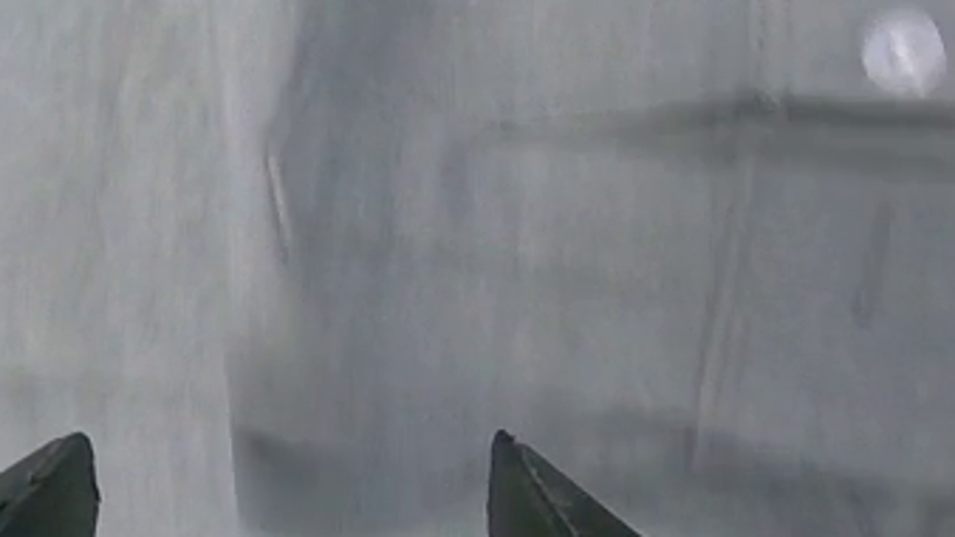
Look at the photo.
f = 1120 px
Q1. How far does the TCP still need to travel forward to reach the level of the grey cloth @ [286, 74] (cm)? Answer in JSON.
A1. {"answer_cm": 9.0}

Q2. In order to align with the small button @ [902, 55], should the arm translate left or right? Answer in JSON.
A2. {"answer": "right"}

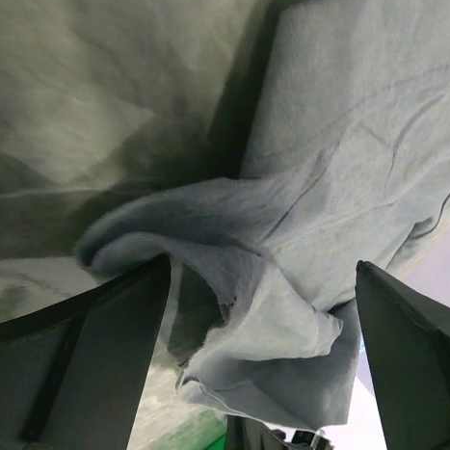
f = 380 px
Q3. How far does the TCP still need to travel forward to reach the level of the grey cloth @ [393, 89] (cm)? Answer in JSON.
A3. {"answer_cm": 4.0}

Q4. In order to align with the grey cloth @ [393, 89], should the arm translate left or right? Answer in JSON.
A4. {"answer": "right"}

